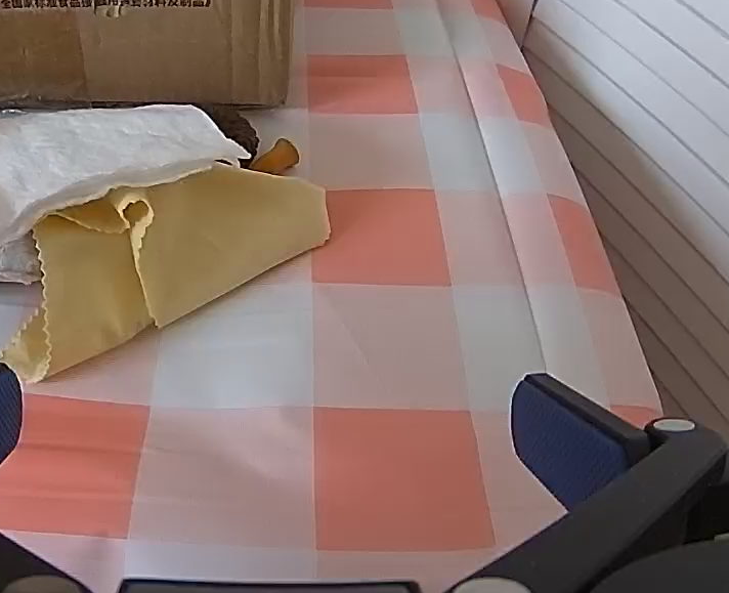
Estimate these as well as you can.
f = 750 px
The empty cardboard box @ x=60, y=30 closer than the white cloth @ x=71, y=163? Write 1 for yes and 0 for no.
0
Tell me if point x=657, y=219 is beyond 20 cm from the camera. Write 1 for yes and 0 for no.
1
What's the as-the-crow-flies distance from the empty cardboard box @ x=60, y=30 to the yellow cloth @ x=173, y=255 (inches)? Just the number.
5.4
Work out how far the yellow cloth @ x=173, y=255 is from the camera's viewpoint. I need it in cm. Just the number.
26.9
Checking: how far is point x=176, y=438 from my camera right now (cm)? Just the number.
24.8
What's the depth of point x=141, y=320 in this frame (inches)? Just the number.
10.7
